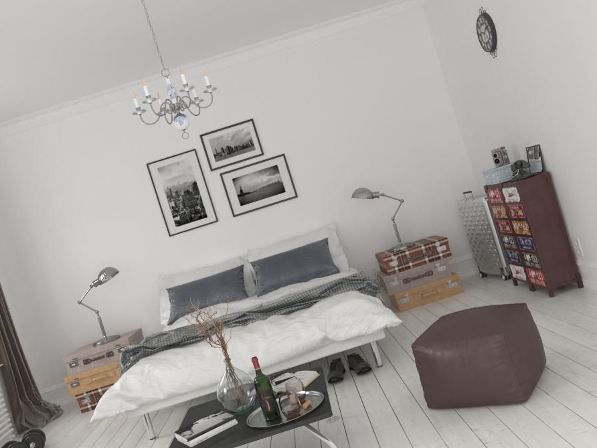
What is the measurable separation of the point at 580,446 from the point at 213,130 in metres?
4.83

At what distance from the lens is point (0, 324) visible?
5.71 m

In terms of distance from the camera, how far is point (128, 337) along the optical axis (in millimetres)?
5643

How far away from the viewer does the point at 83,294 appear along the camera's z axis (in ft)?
20.8

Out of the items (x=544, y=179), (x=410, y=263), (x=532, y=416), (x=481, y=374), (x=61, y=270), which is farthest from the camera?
(x=61, y=270)

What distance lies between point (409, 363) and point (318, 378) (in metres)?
1.03

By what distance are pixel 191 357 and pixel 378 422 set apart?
4.80 ft

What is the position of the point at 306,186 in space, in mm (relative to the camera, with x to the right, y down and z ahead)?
(90, -401, 6342)

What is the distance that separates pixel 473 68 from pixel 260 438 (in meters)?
4.07

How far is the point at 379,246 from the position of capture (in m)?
6.37

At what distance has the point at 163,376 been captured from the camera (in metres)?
4.03

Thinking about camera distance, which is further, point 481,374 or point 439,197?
point 439,197

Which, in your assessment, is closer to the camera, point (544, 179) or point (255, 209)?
point (544, 179)

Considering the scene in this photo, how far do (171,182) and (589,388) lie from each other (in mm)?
4596

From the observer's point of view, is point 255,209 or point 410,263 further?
point 255,209

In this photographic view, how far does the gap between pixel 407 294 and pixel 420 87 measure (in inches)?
88.7

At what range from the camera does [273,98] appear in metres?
6.32

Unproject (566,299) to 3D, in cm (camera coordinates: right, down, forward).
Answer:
(199, 56, 441)

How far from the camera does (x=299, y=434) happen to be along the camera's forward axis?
3395mm

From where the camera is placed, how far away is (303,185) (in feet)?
20.8

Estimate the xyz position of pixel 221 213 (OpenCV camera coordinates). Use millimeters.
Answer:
(-818, -107, 6334)

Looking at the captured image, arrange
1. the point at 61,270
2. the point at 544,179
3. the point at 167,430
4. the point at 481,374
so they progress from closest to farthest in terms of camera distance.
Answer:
1. the point at 481,374
2. the point at 167,430
3. the point at 544,179
4. the point at 61,270

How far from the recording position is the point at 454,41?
18.7ft
